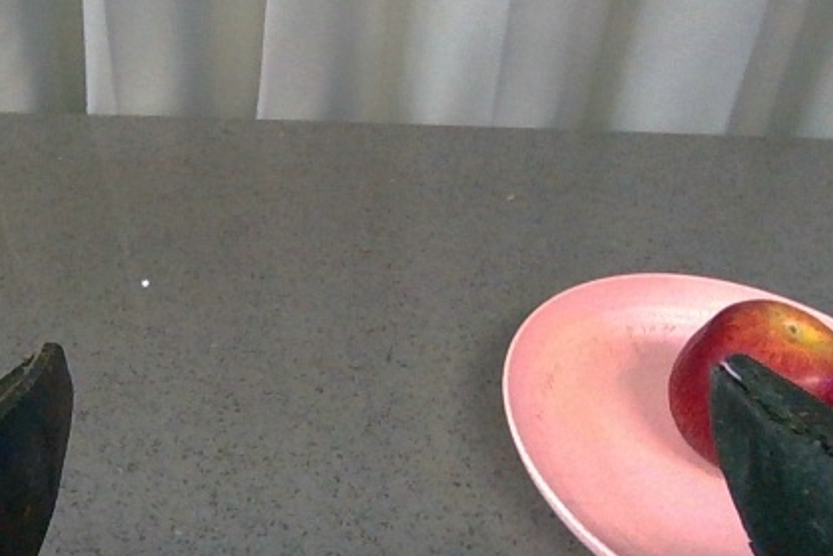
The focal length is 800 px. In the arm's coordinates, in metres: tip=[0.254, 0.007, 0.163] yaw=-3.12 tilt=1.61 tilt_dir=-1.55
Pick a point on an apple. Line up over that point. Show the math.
Apple: at (782, 337)
Spot straight below the gripper: below the picture
Error right in the picture ≈ 0.211 m
Error up in the picture ≈ 0.208 m
Picture right, in the arm's axes = (cos(yaw), sin(yaw)) = (cos(-3.12), sin(-3.12)) = (-1.000, -0.022)
Picture up, in the arm's axes = (-sin(yaw), cos(yaw)) = (0.022, -1.000)
Move = error right × picture right + error up × picture up = 0.211 × (-1.000, -0.022) + 0.208 × (0.022, -1.000) = (-0.206, -0.213) m
Goal = tip + move = (0.254, 0.007) + (-0.206, -0.213) = (0.048, -0.206) m
Length of the move = √((-0.206)² + (-0.213)²) = 0.296 m
Lined up before the move (within 0.02 m)? 0.296 ≥ 0.02, so no
